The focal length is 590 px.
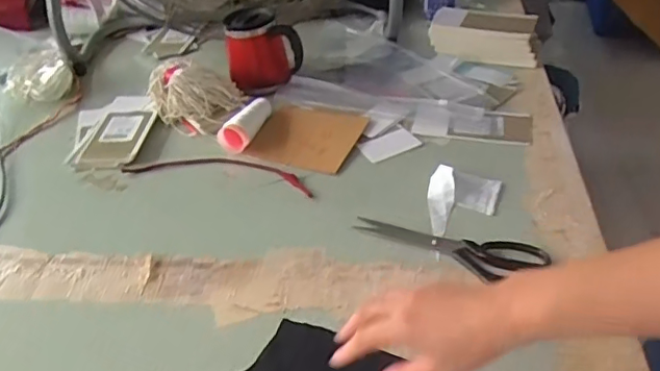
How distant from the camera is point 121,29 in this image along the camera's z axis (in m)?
1.078

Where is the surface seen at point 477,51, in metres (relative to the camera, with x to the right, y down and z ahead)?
(0.233, -0.211, 0.941)

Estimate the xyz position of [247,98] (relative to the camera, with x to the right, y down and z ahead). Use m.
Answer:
(-0.123, -0.130, 0.887)

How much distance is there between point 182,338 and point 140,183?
0.264m

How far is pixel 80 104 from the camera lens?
0.907 meters

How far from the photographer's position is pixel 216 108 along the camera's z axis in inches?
34.03

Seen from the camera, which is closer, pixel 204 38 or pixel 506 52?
pixel 506 52

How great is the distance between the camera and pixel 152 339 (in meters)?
0.591

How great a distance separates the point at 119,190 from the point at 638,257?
618mm

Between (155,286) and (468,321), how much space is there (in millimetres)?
364

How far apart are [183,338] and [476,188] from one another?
39.0 centimetres

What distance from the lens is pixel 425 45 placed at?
98.4 centimetres

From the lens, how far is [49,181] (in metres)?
0.784

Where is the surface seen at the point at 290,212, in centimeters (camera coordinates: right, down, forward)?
(-4.8, 3.3, 73.7)

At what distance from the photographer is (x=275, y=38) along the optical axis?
0.879 meters

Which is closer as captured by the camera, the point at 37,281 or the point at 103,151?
the point at 37,281

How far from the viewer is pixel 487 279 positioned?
62.6 centimetres

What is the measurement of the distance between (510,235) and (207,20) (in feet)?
2.005

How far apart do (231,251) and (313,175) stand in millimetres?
142

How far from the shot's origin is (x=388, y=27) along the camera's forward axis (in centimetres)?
101.5

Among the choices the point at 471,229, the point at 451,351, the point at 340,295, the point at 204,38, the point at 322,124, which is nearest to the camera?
the point at 451,351

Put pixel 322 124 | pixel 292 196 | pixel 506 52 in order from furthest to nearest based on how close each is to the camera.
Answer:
pixel 506 52, pixel 322 124, pixel 292 196

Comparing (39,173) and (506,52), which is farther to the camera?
(506,52)
